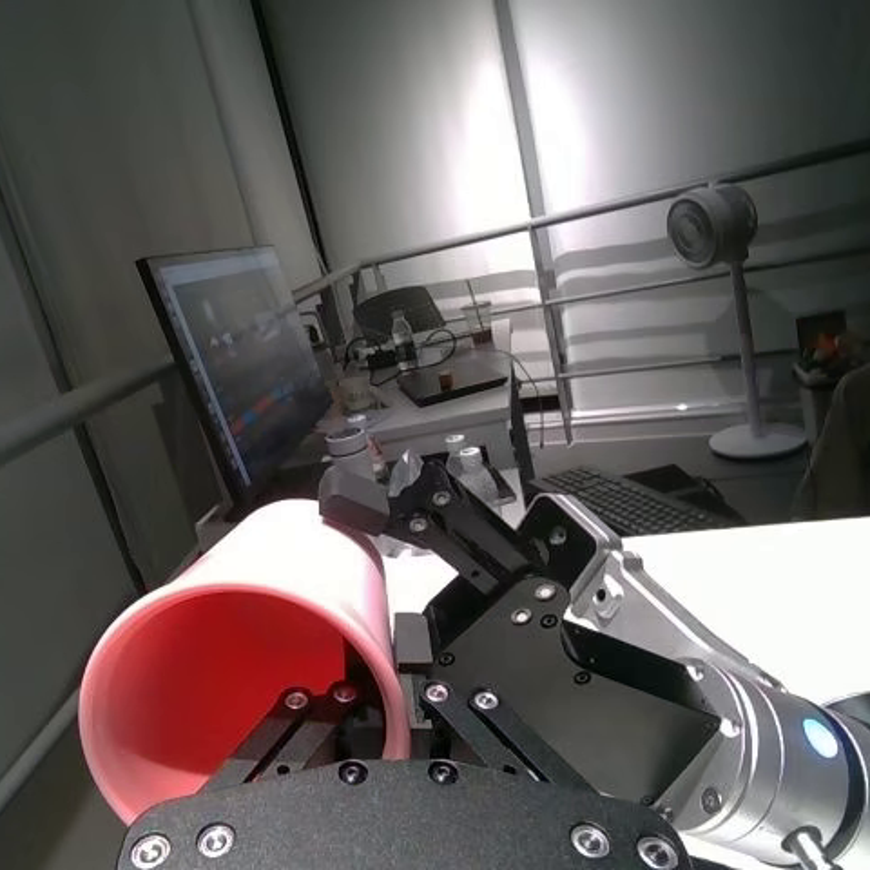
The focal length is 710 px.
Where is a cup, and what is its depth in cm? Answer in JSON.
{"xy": [263, 617], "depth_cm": 20.9}
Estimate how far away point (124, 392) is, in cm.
112.8
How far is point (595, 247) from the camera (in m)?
2.909
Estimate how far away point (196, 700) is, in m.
0.192
